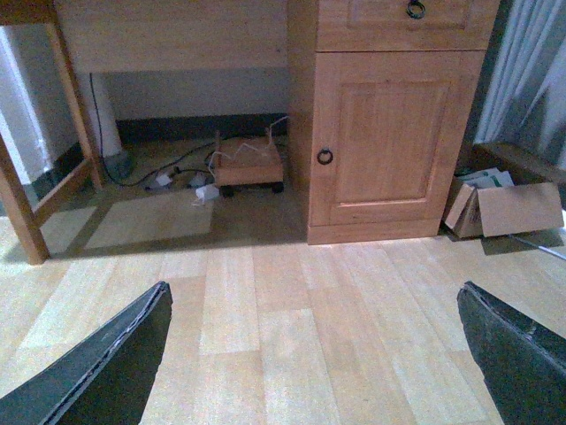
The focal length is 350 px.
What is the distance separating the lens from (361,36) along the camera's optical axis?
0.780 m

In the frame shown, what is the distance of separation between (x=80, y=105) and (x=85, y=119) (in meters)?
0.052

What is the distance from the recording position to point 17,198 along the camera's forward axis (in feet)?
3.014

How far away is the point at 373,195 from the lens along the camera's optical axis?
3.159 feet

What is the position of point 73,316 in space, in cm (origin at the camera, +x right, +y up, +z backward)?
(-48.9, -23.3, -81.6)

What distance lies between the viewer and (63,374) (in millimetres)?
66

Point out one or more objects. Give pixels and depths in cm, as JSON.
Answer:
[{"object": "cupboard door", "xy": [388, 133], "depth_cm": 88.2}]

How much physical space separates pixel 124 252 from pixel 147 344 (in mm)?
1059

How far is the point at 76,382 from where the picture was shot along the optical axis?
6.4 cm

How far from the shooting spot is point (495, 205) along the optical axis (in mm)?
923

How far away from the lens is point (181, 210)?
49.52 inches

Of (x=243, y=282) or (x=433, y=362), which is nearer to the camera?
(x=433, y=362)

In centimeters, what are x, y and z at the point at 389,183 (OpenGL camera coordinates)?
(28.7, 8.9, -95.1)

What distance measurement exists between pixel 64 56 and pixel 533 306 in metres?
1.567

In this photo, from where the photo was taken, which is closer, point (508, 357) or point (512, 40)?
point (508, 357)

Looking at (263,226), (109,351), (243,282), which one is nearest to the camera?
(109,351)

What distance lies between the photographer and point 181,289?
0.900m

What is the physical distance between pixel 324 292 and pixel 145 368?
81.6cm
